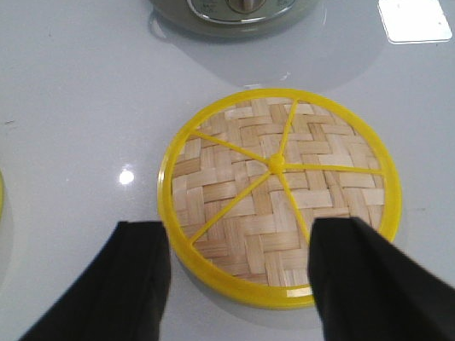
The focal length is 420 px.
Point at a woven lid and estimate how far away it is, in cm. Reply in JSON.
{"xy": [266, 161], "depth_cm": 37.7}
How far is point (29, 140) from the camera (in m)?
0.45
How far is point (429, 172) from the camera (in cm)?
41.2
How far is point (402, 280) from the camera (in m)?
0.08
